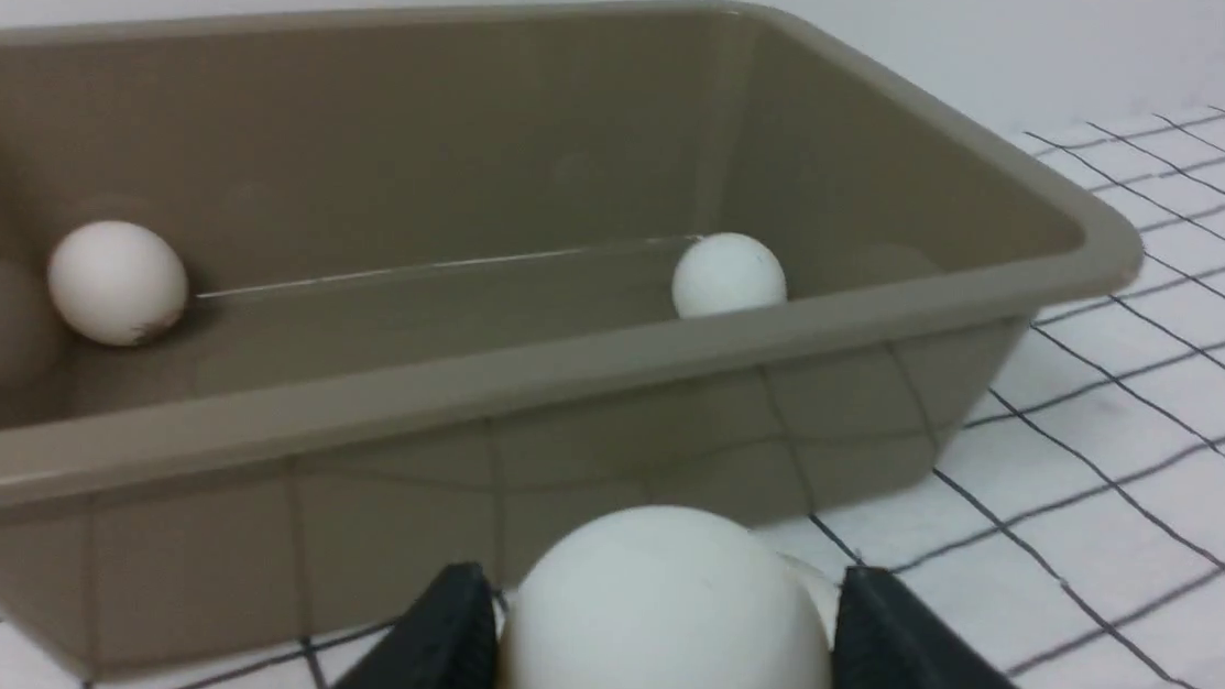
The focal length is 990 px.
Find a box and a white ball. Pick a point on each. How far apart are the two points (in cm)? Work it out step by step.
Box: pixel (428, 181), depth ≈ 34.9 cm
White ball: pixel (116, 266), depth ≈ 29.1 cm
Offset across the image ≈ 8.7 cm
Depth offset = 34.9 − 29.1 = 5.8 cm
Total distance = √(offset across the image² + depth offset²) = √(8.7² + 5.8²) = 10.5 cm
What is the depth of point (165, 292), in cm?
30.6
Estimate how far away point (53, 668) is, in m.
0.227
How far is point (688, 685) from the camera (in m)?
0.105
